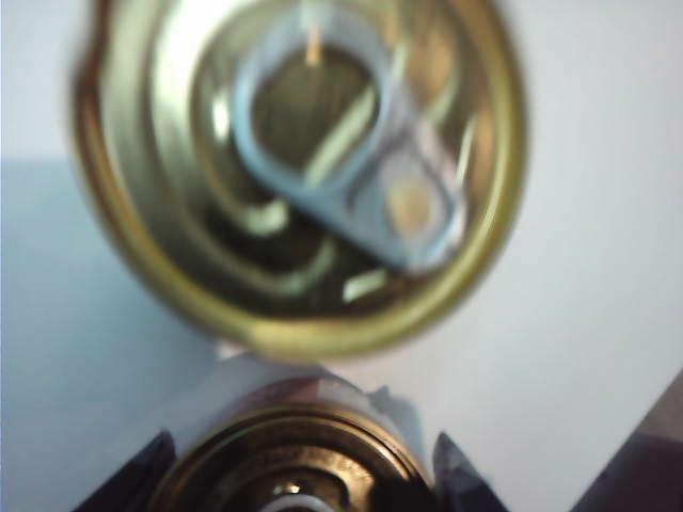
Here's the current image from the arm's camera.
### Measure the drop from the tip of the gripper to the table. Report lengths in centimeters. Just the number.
3.1

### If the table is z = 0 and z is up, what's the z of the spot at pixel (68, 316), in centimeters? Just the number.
0.0

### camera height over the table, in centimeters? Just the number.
12.5

